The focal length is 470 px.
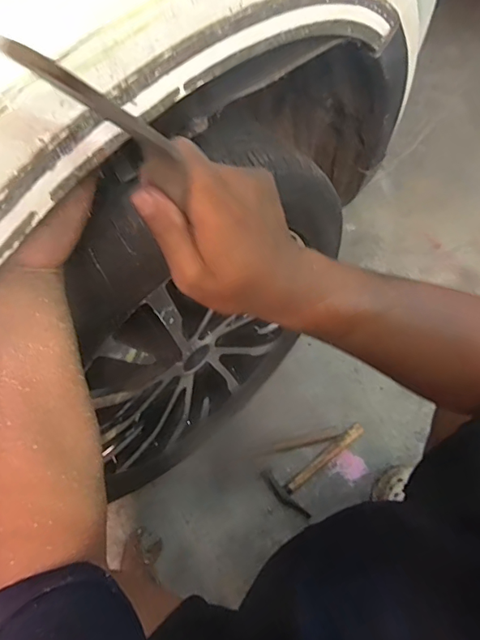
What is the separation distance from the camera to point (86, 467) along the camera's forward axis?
348 millimetres

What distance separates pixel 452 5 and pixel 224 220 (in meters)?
1.822

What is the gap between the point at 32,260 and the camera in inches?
12.52

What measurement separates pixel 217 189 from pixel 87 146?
83mm

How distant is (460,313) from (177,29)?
11.14 inches

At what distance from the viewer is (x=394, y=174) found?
136.3 cm

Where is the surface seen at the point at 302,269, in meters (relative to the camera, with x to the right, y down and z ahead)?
(0.045, -0.037, 0.345)

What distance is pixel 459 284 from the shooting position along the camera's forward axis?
1172 mm

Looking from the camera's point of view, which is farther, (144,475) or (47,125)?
(144,475)

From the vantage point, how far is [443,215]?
129.4cm

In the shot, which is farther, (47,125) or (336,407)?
(336,407)

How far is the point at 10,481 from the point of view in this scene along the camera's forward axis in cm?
31.2

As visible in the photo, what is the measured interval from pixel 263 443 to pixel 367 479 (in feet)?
0.727

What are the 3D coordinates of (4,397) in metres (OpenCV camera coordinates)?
(-0.157, 0.052, 0.316)

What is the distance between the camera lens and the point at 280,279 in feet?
1.079

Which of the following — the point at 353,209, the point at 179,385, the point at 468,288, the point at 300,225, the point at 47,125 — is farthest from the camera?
the point at 353,209

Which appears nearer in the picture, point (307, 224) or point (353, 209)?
point (307, 224)

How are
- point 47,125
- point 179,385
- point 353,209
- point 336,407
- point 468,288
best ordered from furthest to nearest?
point 353,209 → point 468,288 → point 336,407 → point 179,385 → point 47,125

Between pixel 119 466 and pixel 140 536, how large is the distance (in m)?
0.209

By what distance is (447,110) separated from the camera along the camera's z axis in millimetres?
1457

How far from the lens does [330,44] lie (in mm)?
442

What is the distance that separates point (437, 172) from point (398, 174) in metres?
0.116

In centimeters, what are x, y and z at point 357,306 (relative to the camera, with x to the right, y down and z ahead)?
(8.7, -1.0, 35.2)
